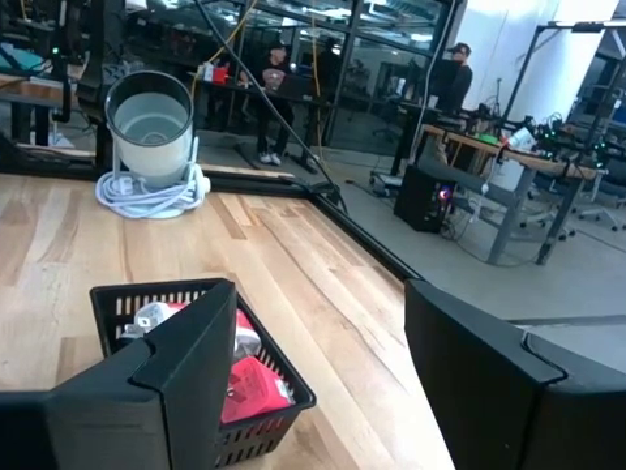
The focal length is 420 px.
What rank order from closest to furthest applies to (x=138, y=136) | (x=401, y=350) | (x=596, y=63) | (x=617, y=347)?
(x=401, y=350), (x=138, y=136), (x=617, y=347), (x=596, y=63)

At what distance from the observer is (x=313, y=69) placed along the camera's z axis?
3888 mm

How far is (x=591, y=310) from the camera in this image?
2700mm

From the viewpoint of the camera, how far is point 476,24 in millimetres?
3753

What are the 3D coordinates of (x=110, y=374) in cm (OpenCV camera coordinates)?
(-3.0, 2.1, 6.1)

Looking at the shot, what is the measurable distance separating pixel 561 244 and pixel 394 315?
4.017m

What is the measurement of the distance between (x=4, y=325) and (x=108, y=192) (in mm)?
308

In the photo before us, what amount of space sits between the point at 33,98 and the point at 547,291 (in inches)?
118.11

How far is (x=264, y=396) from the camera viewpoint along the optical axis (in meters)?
0.251

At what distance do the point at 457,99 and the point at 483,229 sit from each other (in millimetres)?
1065

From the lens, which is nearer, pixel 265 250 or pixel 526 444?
pixel 526 444

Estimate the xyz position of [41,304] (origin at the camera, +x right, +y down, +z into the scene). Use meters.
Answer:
(-0.242, 0.062, 0.361)

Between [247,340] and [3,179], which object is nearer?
[247,340]

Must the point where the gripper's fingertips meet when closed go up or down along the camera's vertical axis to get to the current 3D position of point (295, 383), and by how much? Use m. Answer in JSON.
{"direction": "down", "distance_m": 0.080}

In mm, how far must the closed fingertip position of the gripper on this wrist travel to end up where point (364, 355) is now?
319

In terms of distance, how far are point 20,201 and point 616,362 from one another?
2586 millimetres

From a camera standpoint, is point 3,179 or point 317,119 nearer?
point 3,179

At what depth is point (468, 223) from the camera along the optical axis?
11.102ft

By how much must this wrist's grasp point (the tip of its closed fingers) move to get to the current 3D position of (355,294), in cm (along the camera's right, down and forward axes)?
(4.6, 5.4, 41.2)

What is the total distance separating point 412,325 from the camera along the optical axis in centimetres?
10.0

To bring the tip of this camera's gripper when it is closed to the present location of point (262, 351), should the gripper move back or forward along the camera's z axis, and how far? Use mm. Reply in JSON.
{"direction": "forward", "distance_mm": 197}

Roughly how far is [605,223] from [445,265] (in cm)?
276.8

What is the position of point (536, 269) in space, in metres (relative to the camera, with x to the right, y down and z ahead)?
(1.620, 0.251, 3.157)

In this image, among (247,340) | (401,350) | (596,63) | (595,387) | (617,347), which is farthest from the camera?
(596,63)

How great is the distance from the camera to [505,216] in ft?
10.140

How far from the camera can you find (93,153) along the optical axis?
747 mm

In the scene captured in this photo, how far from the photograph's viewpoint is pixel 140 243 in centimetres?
51.4
